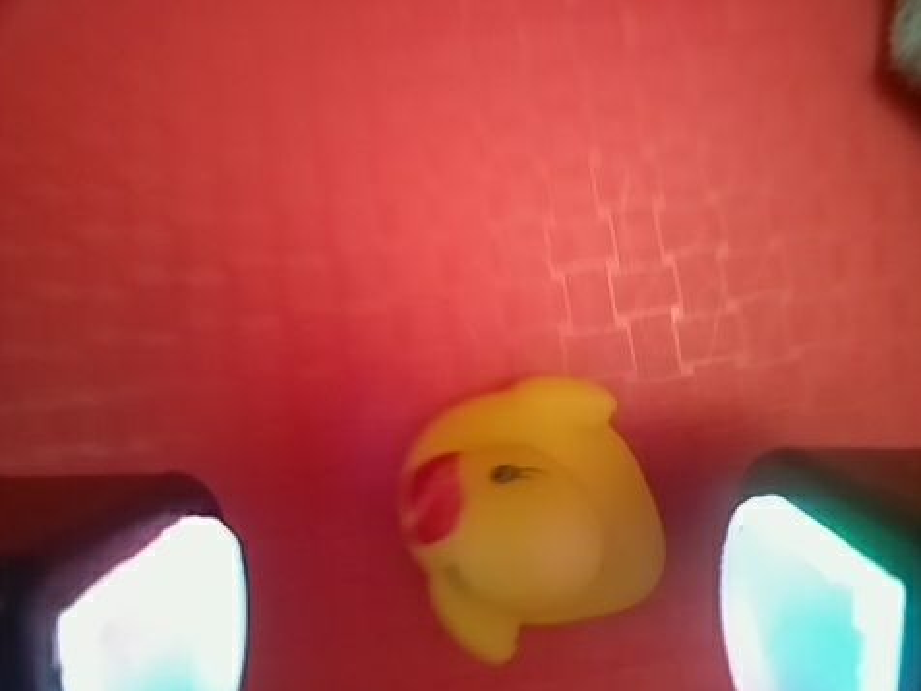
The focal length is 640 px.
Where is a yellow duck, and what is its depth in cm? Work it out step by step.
Pixel: (529, 517)
Edges: (480, 397), (572, 621)
Size in pixels = √((572 − 480)² + (621 − 397)²) = 242 px
Actual size ≈ 3.2 cm
Depth = focal length × actual size ÷ size in pixels = 640 × 3.2 ÷ 242 = 8.5 cm
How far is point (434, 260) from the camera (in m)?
0.10
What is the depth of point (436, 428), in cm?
9.4
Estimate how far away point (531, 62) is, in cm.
10.1
